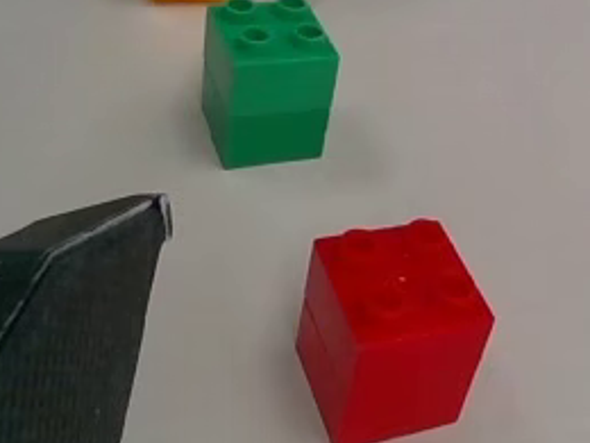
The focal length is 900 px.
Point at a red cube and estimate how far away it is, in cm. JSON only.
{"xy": [395, 335], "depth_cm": 18.1}
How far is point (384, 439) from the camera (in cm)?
20.4
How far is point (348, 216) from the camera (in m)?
0.261
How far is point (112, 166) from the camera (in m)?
0.257
